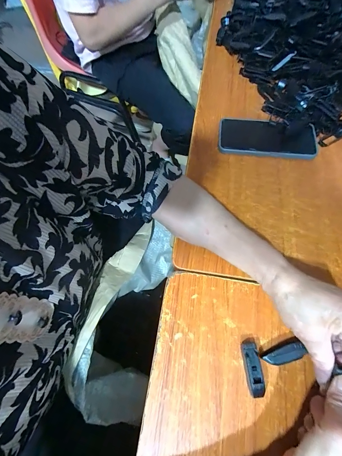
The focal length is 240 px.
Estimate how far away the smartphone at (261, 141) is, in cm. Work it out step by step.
Opposite edges: (218, 135), (317, 143)
Actual span across the view ≈ 17.4 cm
Apparent span = √((317 - 218)² + (143 - 135)²) = 99 px
Distance from the camera = focal length × actual span / apparent span = 240 × 17.4 / 99 = 42.2 cm
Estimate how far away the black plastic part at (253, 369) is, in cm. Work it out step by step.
Opposite edges: (247, 339), (258, 398)
Actual span across the view ≈ 7.0 cm
Apparent span = √((258 - 247)² + (398 - 339)²) = 60 px
Distance from the camera = focal length × actual span / apparent span = 240 × 7.0 / 60 = 28.0 cm
